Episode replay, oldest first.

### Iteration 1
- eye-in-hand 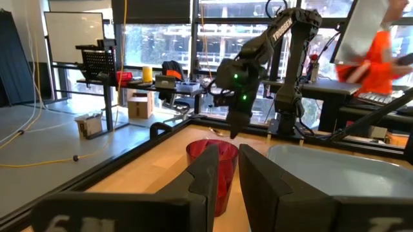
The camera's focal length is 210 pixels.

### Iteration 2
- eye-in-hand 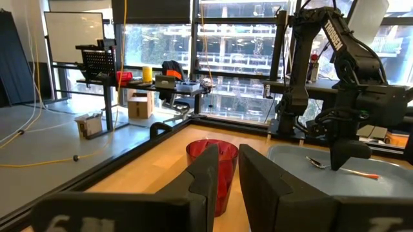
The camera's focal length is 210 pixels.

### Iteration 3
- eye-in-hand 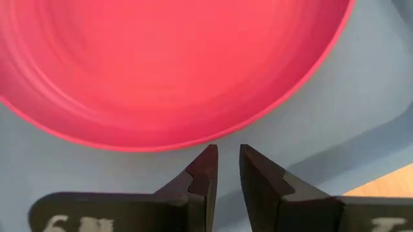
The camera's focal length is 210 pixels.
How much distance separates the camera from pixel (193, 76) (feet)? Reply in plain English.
Roughly 0.5 ft from the viewpoint.

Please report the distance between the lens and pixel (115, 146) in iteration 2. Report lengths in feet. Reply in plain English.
Roughly 7.8 ft from the viewpoint.

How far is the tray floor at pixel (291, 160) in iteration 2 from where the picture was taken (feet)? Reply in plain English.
Its depth is about 1.9 ft.

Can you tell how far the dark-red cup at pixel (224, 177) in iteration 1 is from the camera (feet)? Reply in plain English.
It's 1.1 ft away.

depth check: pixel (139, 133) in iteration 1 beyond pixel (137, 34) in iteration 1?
No.

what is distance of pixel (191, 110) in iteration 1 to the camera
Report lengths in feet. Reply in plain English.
Maybe 8.8 ft.

